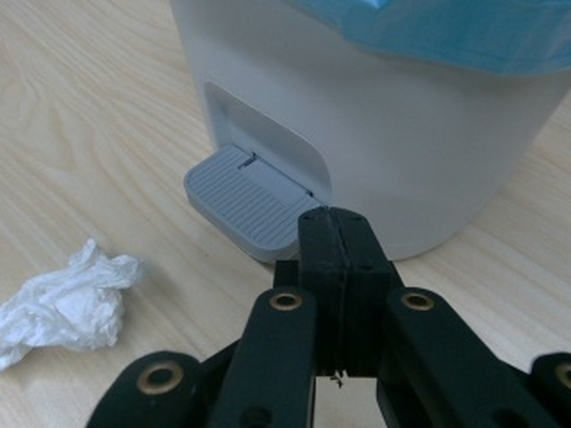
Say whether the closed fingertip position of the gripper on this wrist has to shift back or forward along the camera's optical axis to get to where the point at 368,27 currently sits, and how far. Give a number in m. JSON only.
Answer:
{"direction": "back", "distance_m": 0.025}

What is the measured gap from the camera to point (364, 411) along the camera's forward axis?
0.155 m

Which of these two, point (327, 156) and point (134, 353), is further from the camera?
point (134, 353)

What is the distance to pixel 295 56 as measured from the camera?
0.382 ft

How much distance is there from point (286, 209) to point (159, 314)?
0.077 metres

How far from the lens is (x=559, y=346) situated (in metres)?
0.167

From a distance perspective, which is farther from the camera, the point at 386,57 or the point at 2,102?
the point at 2,102

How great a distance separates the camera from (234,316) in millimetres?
180

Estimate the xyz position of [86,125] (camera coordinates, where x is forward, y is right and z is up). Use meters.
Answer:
(0.262, -0.133, 0.059)

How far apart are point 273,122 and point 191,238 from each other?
0.280 ft

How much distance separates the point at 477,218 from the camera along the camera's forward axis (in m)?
0.208

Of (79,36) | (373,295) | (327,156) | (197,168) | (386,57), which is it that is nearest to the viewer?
(373,295)

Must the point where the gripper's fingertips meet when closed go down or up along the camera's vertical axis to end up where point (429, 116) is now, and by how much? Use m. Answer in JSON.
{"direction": "up", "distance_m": 0.036}

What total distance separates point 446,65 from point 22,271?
211 mm

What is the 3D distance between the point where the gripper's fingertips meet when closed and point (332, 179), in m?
0.041

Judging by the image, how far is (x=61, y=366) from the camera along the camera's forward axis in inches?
6.67

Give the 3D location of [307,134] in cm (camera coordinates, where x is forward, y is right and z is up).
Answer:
(13.6, 0.8, 2.8)

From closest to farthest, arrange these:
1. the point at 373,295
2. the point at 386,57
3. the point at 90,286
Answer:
1. the point at 373,295
2. the point at 386,57
3. the point at 90,286

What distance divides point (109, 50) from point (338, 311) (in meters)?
0.321

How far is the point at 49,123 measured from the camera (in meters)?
0.264

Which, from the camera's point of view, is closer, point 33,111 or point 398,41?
point 398,41

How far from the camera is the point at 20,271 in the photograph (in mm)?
198

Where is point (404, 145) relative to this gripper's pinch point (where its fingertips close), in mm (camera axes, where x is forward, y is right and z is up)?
(13, 27, 29)

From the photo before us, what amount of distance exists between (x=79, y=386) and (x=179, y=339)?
44mm

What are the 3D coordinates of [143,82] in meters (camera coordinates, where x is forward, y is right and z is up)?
(0.287, -0.104, 0.097)

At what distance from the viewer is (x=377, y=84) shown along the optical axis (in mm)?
109

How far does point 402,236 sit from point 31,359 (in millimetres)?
171
